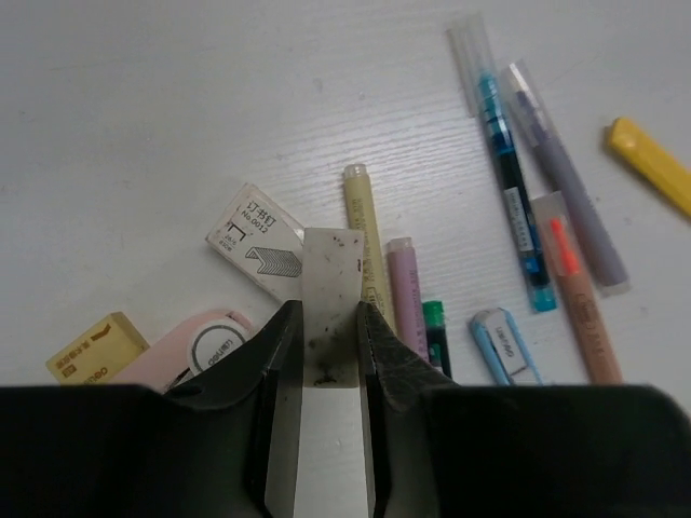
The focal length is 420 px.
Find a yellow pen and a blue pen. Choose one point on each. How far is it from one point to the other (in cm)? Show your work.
Yellow pen: pixel (627, 139), depth ≈ 19.5 cm
Blue pen: pixel (469, 37), depth ≈ 19.7 cm
Gap in the image plane ≈ 8.8 cm
Depth gap = 19.7 − 19.5 = 0.2 cm
Distance = √(gap in the image plane² + depth gap²) = √(8.8² + 0.2²) = 8.8 cm
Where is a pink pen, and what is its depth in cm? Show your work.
Location: (402, 253)
Opposite edges: (393, 302), (420, 298)
Span in the image = √((420 − 393)² + (302 − 298)²) = 27 px
Physical span ≈ 1.2 cm
Distance = focal length × physical span / span in the image = 420 × 1.2 / 27 = 18.7 cm
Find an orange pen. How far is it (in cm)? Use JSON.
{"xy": [557, 236], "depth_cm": 19.4}
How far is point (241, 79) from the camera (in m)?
0.188
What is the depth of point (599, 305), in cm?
20.2
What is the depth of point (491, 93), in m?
0.193
